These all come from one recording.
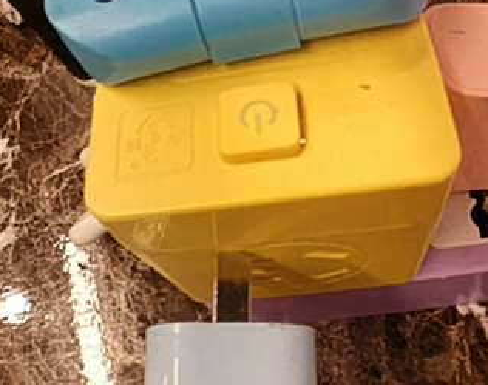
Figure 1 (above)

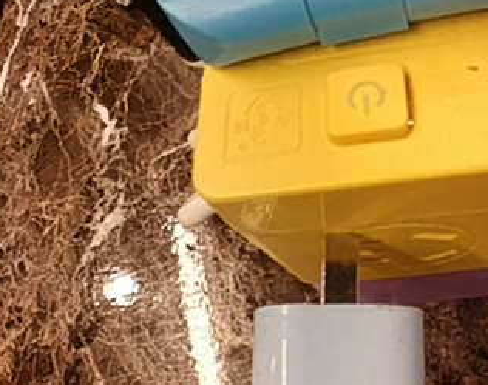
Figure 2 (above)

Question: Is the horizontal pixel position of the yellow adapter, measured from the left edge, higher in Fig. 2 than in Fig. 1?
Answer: yes

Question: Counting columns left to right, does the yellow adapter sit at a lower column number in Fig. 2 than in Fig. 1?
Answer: no

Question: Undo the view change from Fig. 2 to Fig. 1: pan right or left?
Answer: left

